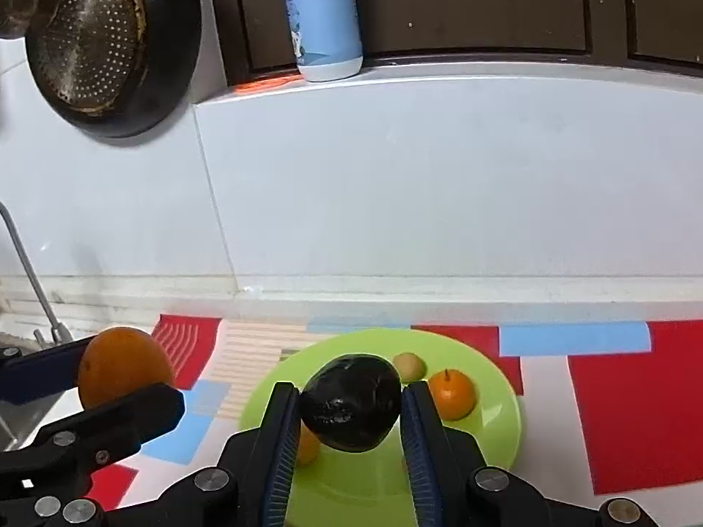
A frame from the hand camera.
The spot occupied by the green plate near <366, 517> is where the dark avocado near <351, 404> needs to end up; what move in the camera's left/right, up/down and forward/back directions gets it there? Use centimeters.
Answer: Right by 1.0 centimetres; down by 12.8 centimetres; forward by 15.8 centimetres.
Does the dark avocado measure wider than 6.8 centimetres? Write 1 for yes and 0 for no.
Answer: 0
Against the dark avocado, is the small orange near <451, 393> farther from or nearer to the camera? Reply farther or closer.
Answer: Farther.
